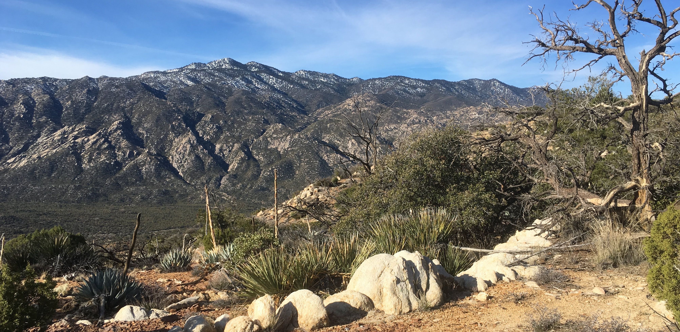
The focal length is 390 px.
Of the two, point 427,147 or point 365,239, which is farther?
point 427,147

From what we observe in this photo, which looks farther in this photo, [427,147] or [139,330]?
[427,147]

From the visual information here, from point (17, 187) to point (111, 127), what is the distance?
21.1 metres

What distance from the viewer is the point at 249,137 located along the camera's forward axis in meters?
73.1

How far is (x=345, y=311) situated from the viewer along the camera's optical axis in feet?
17.4

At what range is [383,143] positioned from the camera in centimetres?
4578

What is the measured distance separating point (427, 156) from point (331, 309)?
5.76m

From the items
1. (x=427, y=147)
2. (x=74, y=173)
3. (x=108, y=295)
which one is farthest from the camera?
(x=74, y=173)

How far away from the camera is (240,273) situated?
266 inches

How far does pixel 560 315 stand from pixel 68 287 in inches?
357

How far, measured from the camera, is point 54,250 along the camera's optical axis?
35.0 feet

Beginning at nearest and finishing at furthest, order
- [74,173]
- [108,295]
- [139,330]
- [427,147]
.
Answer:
[139,330]
[108,295]
[427,147]
[74,173]

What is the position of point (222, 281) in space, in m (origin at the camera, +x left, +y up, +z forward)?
(2.34, -2.29, 7.84)

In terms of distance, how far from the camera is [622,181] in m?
9.84

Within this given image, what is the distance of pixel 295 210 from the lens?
44.9 feet

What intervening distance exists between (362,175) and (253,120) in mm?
68656

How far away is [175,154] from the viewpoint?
6719cm

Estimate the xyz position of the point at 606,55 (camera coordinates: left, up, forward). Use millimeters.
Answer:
(-5553, 2307, 8219)

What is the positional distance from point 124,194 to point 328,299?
181 feet

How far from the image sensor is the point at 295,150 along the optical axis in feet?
206

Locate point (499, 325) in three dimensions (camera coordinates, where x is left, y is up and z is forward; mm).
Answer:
(-1844, -1834, 4551)

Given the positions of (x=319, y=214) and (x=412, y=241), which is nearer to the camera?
(x=412, y=241)

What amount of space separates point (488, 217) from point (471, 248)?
6.92 feet
